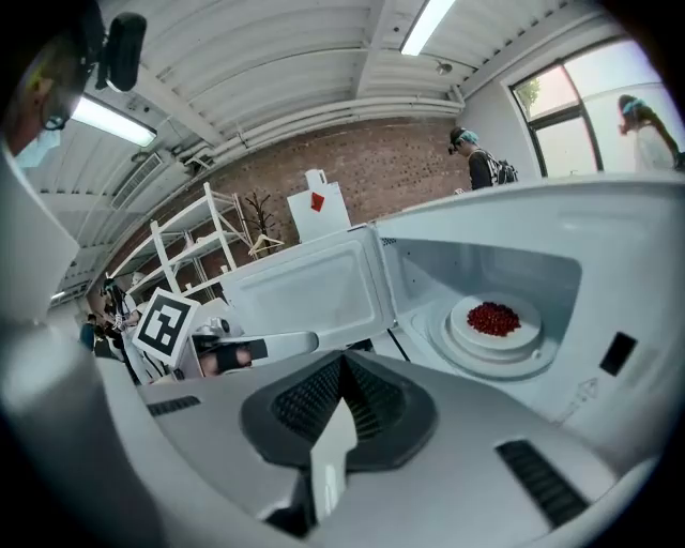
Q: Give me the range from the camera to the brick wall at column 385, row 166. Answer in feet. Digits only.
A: 5.8
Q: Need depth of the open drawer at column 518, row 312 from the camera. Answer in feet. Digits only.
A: no open drawer visible
